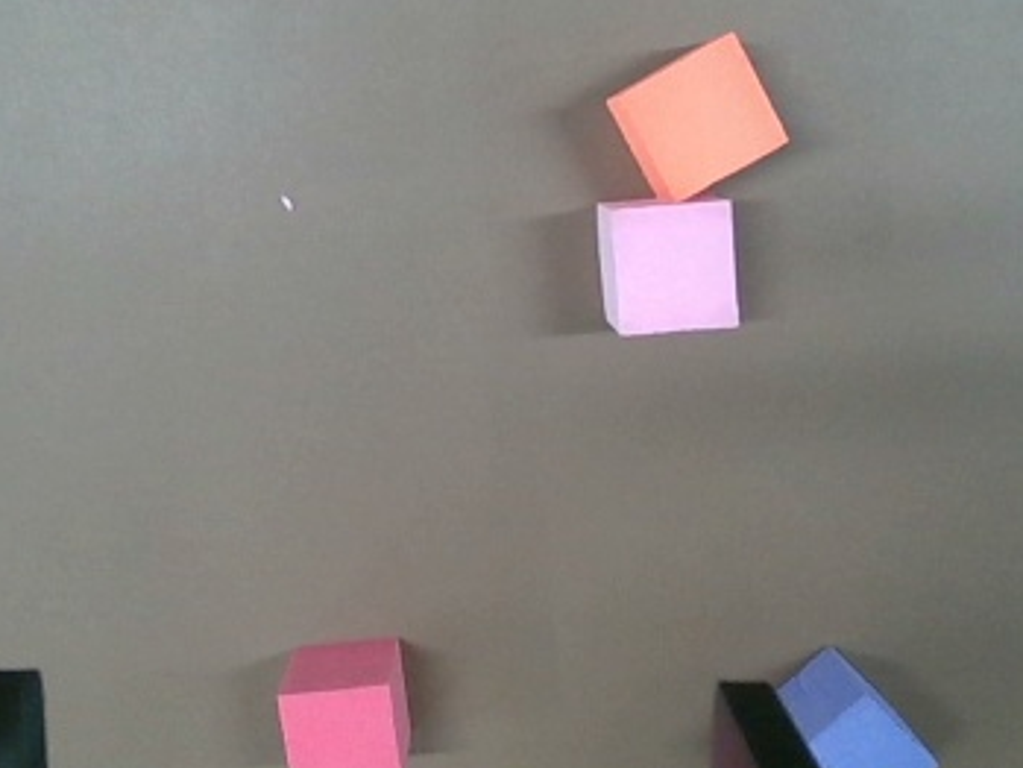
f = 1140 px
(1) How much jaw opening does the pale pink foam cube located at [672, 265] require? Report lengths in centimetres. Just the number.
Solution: 6.4
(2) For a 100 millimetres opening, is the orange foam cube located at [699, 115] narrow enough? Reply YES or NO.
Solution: YES.
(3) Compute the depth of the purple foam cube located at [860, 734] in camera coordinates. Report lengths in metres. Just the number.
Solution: 0.602
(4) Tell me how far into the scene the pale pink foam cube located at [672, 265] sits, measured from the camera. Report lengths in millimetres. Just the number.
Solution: 558
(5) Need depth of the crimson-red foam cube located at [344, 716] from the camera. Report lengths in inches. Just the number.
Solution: 23.6
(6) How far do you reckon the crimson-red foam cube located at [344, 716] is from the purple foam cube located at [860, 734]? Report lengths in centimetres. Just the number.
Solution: 27.5
